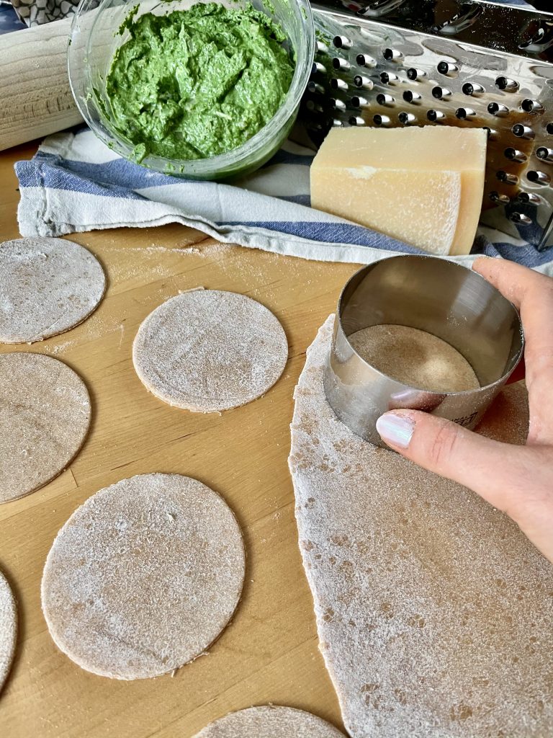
the metal round cutter width (real): 3 inches
farther target (the metal round cutter, the cut dough round at (144, 576)): the metal round cutter
the cut dough round at (144, 576) grasp width: 3 inches
depth at the hard cheese wedge: 15 inches
